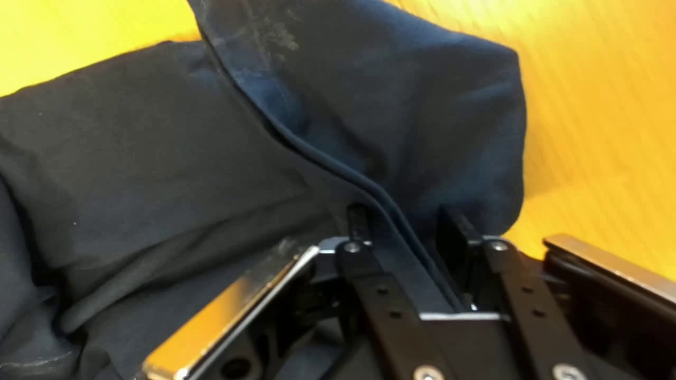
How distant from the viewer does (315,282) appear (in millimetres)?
117

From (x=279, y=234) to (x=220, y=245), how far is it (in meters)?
0.03

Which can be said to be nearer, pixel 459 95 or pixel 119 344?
pixel 459 95

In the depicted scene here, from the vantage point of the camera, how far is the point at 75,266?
0.643 feet

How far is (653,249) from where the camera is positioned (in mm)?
191

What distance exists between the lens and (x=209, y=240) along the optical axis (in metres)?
0.19

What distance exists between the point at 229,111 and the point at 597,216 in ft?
0.60

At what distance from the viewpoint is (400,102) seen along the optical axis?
16.8 centimetres

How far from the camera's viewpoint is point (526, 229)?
19.3 centimetres

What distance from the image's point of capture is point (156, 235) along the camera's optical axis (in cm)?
18.9

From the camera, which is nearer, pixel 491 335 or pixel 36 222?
pixel 491 335

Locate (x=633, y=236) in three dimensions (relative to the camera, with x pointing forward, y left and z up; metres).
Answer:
(0.190, -0.145, -0.022)

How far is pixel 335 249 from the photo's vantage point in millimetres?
127

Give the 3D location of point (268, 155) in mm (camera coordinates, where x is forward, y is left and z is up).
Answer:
(183, 33, 17)

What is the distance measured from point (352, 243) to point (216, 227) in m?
0.09

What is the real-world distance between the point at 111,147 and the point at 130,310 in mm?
84

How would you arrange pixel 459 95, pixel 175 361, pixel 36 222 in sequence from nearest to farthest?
pixel 175 361 → pixel 459 95 → pixel 36 222

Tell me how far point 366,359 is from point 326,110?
119 millimetres

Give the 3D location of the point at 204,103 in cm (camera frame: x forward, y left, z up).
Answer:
(18.1, 6.2, 4.1)

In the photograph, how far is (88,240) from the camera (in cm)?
19.2

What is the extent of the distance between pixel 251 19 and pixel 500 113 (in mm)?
116

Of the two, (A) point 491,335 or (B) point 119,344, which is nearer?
(A) point 491,335

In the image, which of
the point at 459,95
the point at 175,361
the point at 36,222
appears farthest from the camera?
the point at 36,222
